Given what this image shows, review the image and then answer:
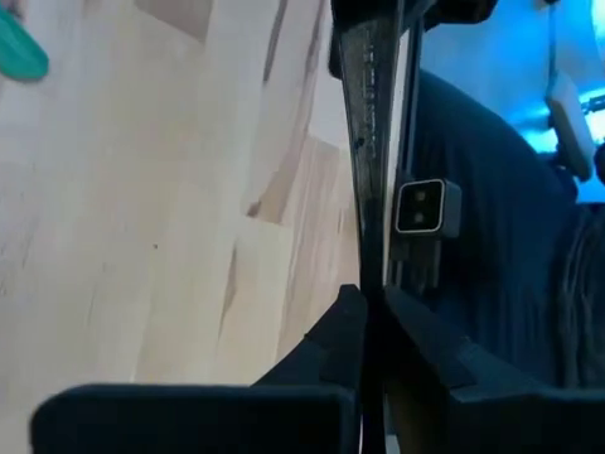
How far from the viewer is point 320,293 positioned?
0.30 meters

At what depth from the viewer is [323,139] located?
0.32 metres

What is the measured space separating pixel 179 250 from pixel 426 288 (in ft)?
0.65

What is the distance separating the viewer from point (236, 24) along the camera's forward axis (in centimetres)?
28.0

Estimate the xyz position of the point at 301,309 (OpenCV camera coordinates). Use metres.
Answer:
(0.000, 0.059, 0.293)

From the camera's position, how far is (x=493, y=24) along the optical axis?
2040 mm

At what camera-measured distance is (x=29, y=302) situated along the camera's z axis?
202mm

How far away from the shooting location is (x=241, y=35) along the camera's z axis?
0.925 ft

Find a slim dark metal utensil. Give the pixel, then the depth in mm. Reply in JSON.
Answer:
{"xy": [368, 151], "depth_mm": 99}

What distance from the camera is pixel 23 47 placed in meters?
0.21

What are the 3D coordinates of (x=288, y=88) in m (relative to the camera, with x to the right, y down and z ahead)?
(-0.010, -0.101, 0.301)

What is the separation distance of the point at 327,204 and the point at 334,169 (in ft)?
0.10

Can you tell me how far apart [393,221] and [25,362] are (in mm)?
269

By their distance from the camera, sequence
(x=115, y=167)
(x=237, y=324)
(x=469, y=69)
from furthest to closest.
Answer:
1. (x=469, y=69)
2. (x=237, y=324)
3. (x=115, y=167)

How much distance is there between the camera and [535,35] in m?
2.32

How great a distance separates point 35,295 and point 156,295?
0.189ft

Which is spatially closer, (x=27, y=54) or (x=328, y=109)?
(x=27, y=54)

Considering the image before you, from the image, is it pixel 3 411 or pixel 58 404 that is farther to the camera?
pixel 3 411
